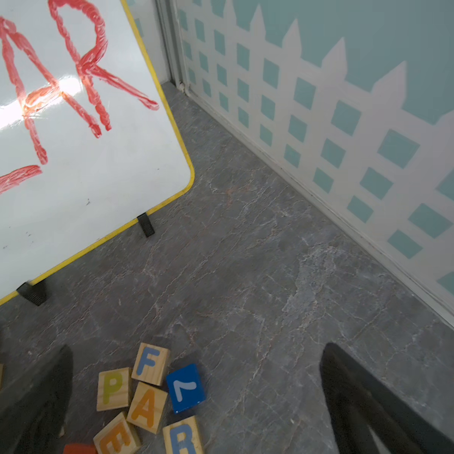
Is the blue cube seen at column 186, row 391 more than 2.7 inches in width?
=> no
Quick check: is the pale-wood block seen at column 153, row 356 narrow enough for fingers that open to 0.8 inches?
=> no
